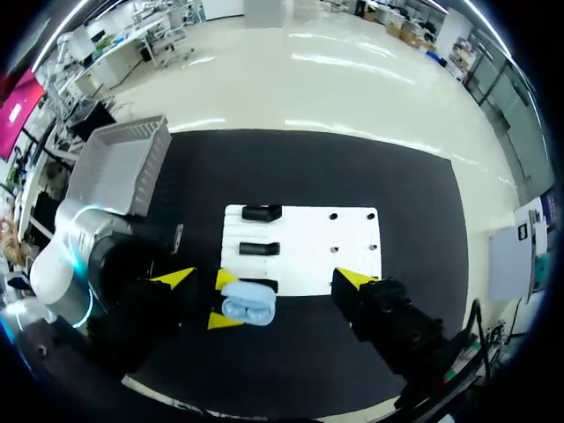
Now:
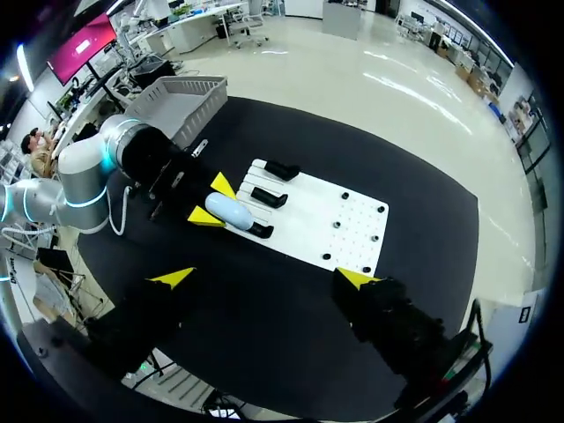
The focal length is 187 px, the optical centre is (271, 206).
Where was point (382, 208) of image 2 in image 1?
[372, 214]
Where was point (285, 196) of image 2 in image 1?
[277, 244]
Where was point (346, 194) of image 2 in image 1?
[334, 214]
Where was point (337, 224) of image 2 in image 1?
[335, 248]
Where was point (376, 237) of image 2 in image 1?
[374, 245]
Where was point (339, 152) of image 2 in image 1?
[312, 168]
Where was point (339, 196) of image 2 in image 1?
[328, 218]
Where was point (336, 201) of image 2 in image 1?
[326, 225]
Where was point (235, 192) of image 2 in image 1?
[220, 250]
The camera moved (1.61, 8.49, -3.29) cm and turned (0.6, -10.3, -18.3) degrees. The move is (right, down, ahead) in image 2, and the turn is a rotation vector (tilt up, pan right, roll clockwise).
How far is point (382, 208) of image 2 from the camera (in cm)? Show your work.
Same point in image 1: (372, 214)
Lens distortion: too large to triangulate
Estimated depth: about 31.9 cm
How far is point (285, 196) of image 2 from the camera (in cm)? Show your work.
Same point in image 1: (277, 244)
Lens distortion: small
Without the rotation = (277, 244) rotated by (-0.6, 10.3, 18.3) degrees = (298, 252)
Shift in y = 252 - 196 = 56 px
Pixels from centre = 252 - 206 = 46 px
Depth = (focal length * move down - pixels from centre * move ahead) / shift = (187 * 8.49 - 46 * (-3.29)) / 56 = (1587.63 - (-151.34)) / 56 = 1738.97 / 56 = 31.1 cm
